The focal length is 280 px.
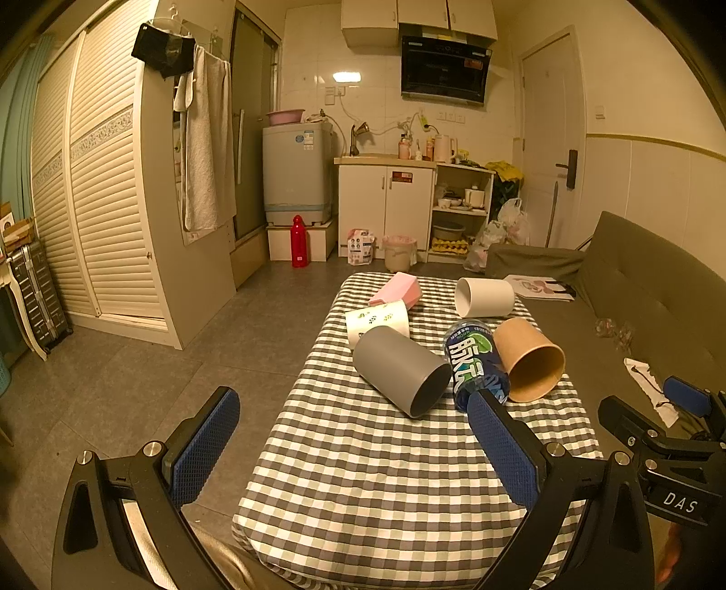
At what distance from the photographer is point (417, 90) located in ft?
5.642

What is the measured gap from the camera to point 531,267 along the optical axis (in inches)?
45.01

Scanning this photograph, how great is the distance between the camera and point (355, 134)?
2.007m

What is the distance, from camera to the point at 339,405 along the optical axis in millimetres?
304

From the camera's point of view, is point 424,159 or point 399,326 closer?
point 399,326

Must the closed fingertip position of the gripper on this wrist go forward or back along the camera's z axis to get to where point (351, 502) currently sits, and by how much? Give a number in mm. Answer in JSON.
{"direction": "forward", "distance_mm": 70}

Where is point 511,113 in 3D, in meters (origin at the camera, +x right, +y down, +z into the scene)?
(1.409, -1.762, 1.725)

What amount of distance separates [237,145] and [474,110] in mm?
1954

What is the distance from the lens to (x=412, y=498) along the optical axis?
7.94 inches

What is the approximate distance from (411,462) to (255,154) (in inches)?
83.13

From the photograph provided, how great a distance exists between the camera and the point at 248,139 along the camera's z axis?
61.85 inches

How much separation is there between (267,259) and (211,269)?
804 millimetres

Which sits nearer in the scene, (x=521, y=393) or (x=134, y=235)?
(x=521, y=393)

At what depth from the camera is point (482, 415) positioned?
95 mm

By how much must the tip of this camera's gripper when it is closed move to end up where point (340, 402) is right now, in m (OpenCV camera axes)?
(-0.015, 0.070, 0.176)

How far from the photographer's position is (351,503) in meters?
0.199

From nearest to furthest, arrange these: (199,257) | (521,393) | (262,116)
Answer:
1. (521,393)
2. (199,257)
3. (262,116)

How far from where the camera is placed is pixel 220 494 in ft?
2.004

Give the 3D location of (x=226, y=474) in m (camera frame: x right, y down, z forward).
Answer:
(-0.382, 0.495, 0.674)

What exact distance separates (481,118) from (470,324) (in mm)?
2456

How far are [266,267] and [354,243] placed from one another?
692 mm

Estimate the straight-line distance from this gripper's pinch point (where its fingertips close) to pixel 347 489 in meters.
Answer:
0.149

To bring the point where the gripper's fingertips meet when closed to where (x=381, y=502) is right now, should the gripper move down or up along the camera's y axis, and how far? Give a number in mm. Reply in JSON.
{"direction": "down", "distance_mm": 131}

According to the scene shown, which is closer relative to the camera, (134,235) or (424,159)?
(134,235)

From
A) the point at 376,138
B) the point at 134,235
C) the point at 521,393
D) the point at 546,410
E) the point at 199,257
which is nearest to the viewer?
the point at 546,410

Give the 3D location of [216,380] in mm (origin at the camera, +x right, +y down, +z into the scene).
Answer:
(-553, 282, 1008)

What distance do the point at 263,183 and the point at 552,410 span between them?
2.145 metres
